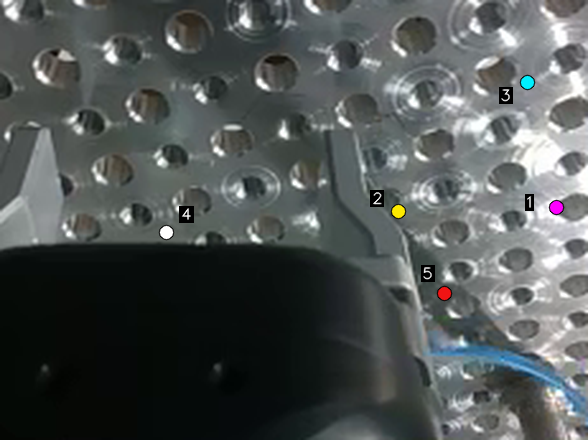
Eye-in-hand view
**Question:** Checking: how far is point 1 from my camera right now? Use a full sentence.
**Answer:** Looking through the camera, point 1 is about 19.0 cm away.

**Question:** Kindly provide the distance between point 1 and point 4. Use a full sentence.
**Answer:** Taking depth into account, point 1 and point 4 are 9.4 cm apart.

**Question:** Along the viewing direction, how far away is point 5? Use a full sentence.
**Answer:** From the look of it, point 5 is 20.8 cm from the camera.

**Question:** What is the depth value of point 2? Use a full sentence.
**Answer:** Point 2 has a depth from the camera of 18.7 cm.

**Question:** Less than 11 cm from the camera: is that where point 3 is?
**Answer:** Nope

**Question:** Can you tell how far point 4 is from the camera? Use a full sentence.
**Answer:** The distance from the camera to point 4 is 18.7 cm.

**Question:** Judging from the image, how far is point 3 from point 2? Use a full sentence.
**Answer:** Point 3 and point 2 are 4.3 cm apart.

